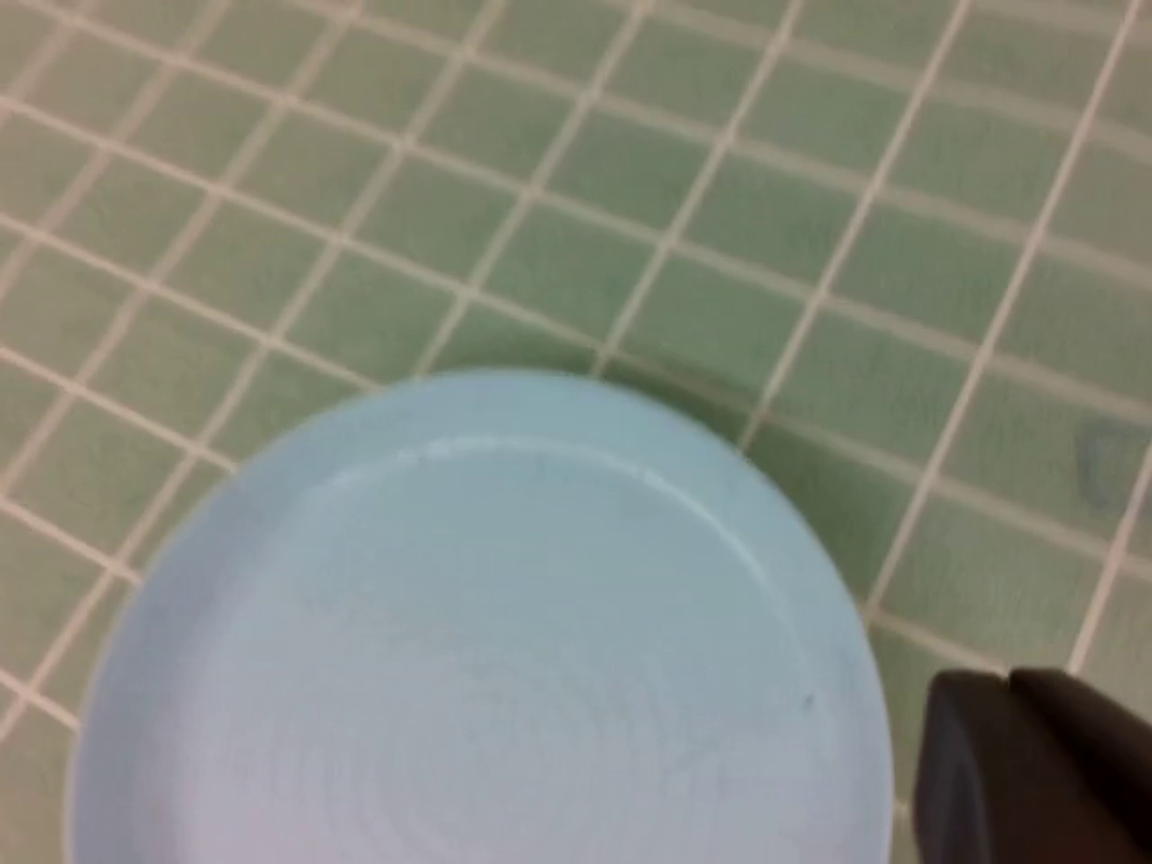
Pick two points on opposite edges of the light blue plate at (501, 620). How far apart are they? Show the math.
Real span ~ 19.3 cm
Opposite edges: (125, 618), (855, 618)
Span in the image = 855 - 125 = 730 px
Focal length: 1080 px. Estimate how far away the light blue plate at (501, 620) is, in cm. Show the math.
Distance from the camera = focal length * real span / span in the image = 1080 * 19.3 / 730 = 28.6 cm
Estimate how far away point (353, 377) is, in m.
0.335
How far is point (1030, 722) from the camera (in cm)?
9.9
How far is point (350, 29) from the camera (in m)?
0.388
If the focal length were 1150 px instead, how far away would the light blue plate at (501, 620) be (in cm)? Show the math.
Distance from the camera = focal length * real span / span in the image = 1150 * 19.3 / 730 = 30.4 cm
